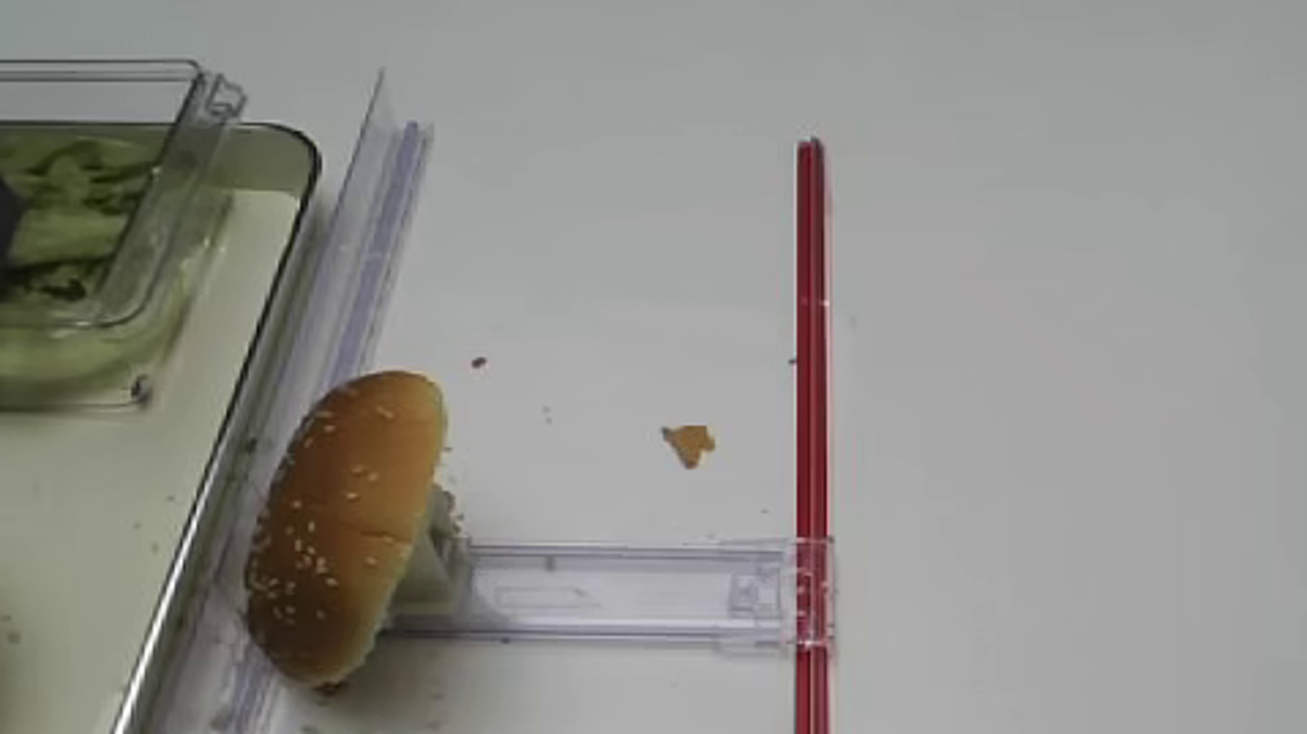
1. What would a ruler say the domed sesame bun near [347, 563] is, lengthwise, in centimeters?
I'd say 8.4 cm.
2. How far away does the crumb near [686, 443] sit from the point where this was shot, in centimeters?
Estimated at 45.0 cm.
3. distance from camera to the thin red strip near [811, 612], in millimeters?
It's about 407 mm away.
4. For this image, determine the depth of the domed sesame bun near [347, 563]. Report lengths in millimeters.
Close to 328 mm.
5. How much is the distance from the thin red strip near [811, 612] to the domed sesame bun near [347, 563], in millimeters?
141 mm
